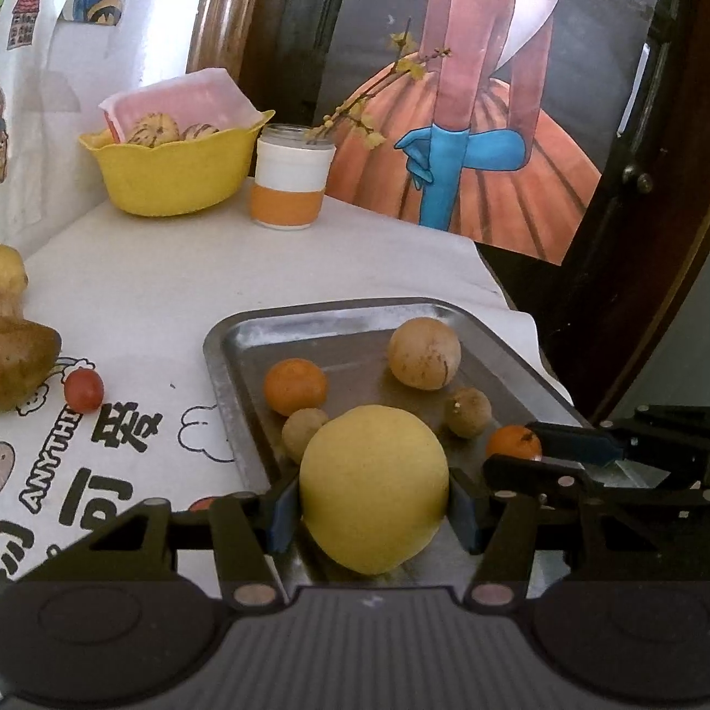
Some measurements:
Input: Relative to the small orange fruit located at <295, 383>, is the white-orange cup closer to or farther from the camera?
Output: farther
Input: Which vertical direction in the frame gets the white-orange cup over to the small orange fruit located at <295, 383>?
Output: down
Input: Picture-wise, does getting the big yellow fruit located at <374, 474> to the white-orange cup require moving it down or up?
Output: up
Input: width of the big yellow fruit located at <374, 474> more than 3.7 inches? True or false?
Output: False
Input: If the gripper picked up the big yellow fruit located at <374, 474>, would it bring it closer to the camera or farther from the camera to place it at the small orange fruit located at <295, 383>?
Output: farther
